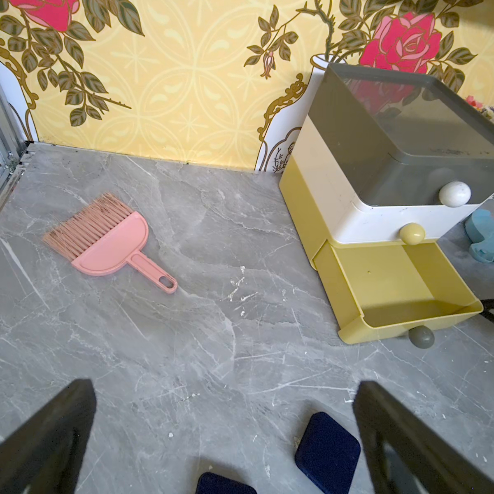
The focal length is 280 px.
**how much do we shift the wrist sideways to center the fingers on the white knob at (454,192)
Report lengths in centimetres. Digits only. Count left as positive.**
-26.1

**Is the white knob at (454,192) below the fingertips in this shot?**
no

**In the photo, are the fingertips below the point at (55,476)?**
no

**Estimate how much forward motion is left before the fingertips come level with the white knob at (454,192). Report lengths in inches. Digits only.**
9.2

